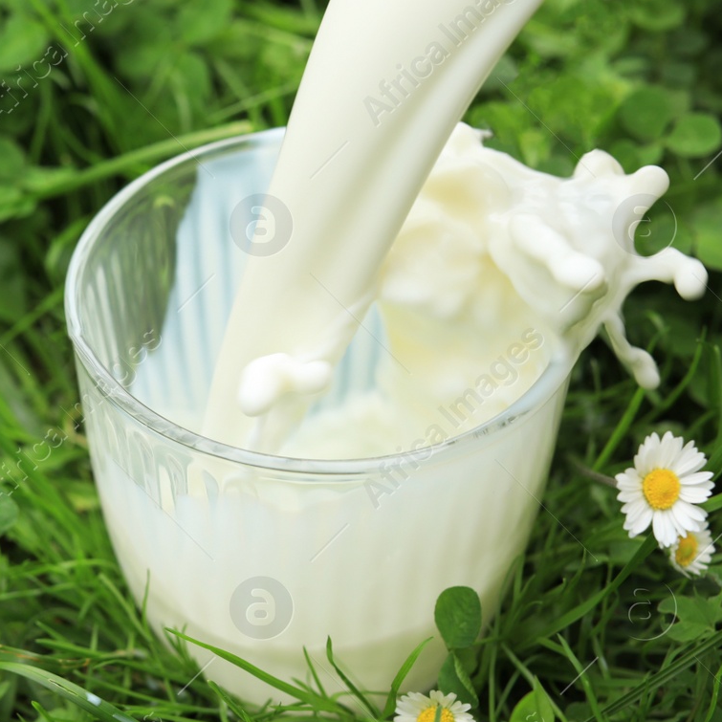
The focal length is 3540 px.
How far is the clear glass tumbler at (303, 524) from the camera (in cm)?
80.4
